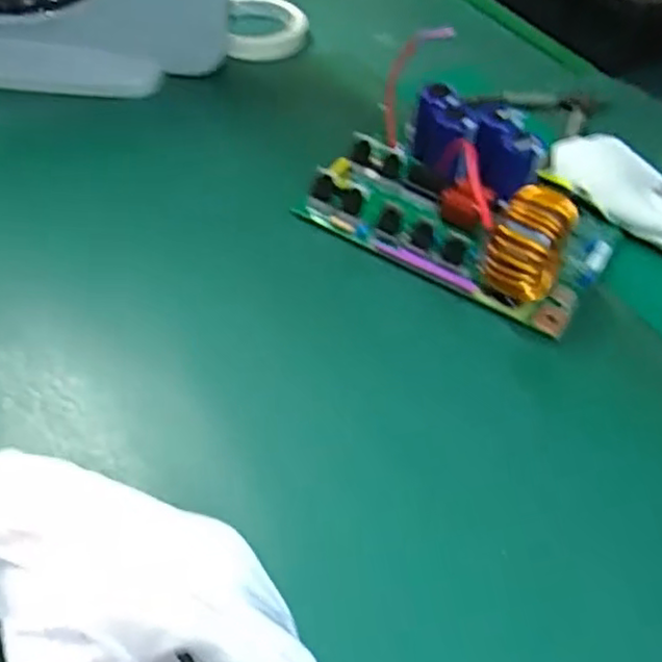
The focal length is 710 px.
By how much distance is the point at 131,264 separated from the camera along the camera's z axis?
50.7 centimetres

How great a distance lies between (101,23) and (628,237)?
17.65 inches

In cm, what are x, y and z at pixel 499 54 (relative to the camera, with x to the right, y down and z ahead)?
(16.3, -26.8, 68.5)

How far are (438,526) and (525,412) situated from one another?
8.5cm

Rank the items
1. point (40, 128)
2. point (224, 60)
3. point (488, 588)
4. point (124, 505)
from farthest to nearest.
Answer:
point (224, 60), point (40, 128), point (488, 588), point (124, 505)

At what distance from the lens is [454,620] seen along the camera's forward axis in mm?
388

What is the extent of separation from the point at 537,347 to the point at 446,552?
5.32 inches

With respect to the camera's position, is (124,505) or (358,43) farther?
(358,43)

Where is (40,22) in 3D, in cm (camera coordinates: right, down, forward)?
(-23.6, -25.0, 57.3)

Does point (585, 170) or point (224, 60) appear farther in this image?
point (224, 60)

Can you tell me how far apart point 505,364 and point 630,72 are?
17.19 inches

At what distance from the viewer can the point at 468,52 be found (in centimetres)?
68.6

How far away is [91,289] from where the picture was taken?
0.50 m

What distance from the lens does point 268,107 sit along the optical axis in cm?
58.7

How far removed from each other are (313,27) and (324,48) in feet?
0.08

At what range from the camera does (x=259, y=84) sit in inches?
23.86

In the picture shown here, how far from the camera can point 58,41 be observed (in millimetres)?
589

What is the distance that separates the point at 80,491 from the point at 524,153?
1.172 ft

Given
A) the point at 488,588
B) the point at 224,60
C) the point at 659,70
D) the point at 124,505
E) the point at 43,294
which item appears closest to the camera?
the point at 124,505

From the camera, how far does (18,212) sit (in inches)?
19.76

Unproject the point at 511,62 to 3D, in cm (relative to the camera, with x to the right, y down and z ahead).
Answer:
(17.1, -25.4, 67.0)

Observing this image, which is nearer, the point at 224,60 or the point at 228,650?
the point at 228,650

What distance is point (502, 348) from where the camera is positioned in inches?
17.23
